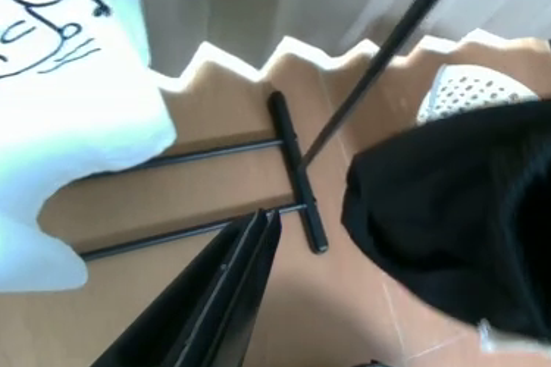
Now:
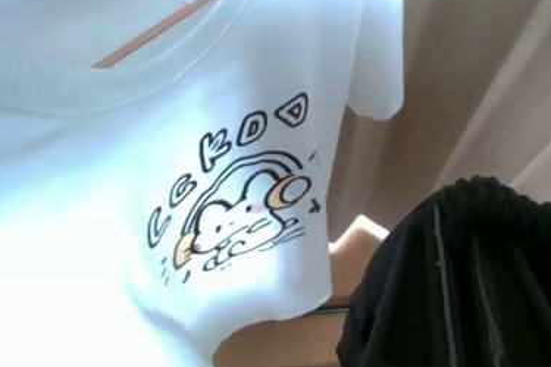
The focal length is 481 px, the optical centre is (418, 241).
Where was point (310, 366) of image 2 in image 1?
[173, 220]
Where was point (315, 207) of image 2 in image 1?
[101, 8]
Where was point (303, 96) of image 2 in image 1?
out of view
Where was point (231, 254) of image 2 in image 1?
out of view
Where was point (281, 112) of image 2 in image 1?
out of view
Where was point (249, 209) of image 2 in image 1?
out of view
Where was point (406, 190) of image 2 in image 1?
[249, 4]
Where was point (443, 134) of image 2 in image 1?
out of view
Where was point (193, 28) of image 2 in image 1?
out of view
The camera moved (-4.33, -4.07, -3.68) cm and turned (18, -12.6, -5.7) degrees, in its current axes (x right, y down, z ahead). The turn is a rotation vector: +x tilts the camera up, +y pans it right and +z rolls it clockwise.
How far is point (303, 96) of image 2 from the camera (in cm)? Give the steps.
Same point in image 1: out of view, so can't triangulate
Depth by eye ~ 38.9 cm
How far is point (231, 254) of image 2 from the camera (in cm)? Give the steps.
Same point in image 1: out of view, so can't triangulate
Depth by eye ~ 52.6 cm
